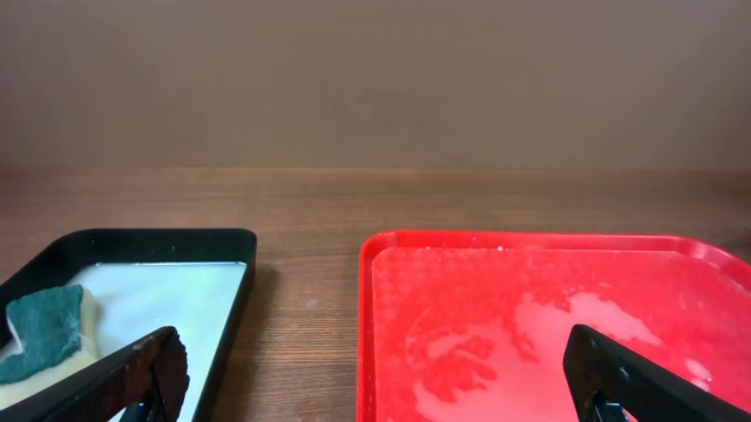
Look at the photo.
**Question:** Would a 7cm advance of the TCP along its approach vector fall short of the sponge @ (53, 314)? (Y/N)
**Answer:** Y

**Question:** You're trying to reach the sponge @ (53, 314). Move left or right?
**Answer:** left

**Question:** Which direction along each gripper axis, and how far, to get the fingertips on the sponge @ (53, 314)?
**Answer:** left 9.7in; down 4.9in; forward 6.0in

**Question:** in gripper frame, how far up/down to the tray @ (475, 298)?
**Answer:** down 6.2in

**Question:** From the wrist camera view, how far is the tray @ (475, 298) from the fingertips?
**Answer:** 11.2in

